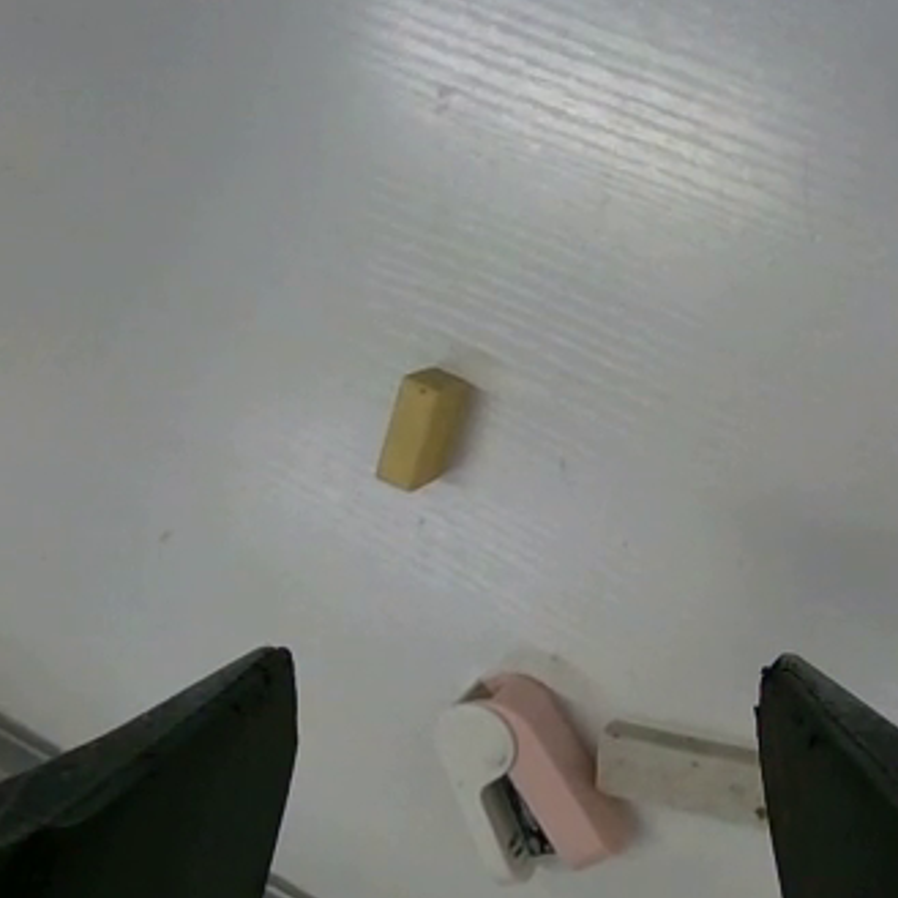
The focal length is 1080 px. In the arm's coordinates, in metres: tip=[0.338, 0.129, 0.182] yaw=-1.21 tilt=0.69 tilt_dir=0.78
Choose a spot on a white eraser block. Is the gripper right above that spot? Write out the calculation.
White eraser block: at (645, 765)
Where the gripper would land: (738, 469)
Error right in the image ≈ -0.023 m
Error up in the image ≈ -0.091 m
Image right, in the arm's axes = (cos(yaw), sin(yaw)) = (cos(-1.21), sin(-1.21)) = (0.353, -0.936)
Image up, in the arm's axes = (-sin(yaw), cos(yaw)) = (0.936, 0.353)
Move = error right × image right + error up × image up = -0.023 × (0.353, -0.936) + (-0.091) × (0.936, 0.353) = (-0.093, -0.011) m
New position = tip + move = (0.338, 0.129) + (-0.093, -0.011) = (0.245, 0.118) m
Distance to move = √((-0.093)² + (-0.011)²) = 0.094 m
Lined up (within 0.02 m)? 0.094 ≥ 0.02, so no
